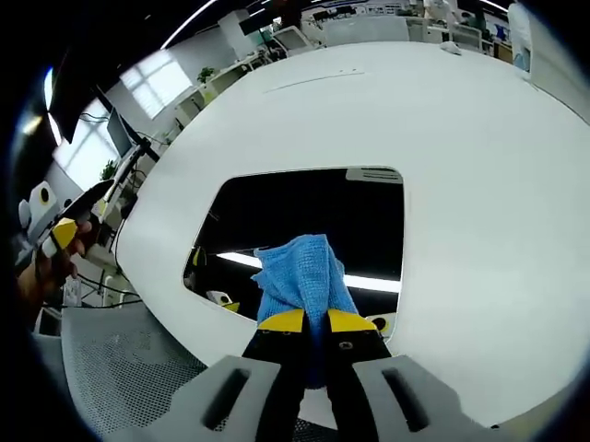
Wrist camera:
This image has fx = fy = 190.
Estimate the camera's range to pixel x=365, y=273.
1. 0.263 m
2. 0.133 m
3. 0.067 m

2

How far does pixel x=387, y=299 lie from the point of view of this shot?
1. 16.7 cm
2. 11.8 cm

2

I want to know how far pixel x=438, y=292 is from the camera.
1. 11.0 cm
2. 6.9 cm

1

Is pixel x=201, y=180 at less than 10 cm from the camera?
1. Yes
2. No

2

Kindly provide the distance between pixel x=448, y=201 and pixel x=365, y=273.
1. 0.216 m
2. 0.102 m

2

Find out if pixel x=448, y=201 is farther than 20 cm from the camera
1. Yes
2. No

2

